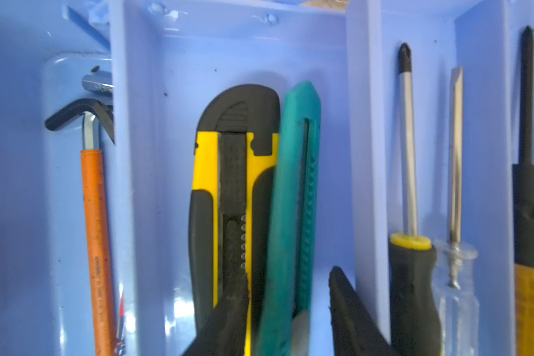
**As the image shows it, is the dark hex key left or right of the yellow-black knife at <232, 152>?**
left

**Pretend the robot grabs the teal knife at <298, 172> and brings it to the dark hex key. Does the gripper carry it left or right in the frame?**
left

**Answer farther or closer: relative to the camera, which way must the yellow-black knife at <232, 152> move to reach the dark hex key?**
farther

**The dark hex key is the target. Does the teal knife at <298, 172> need to go farther from the camera or closer to it to reach it? Answer with one word.**
farther

**As the frame is displayed, does the teal knife at <298, 172> sit down or up from the dark hex key?**
down

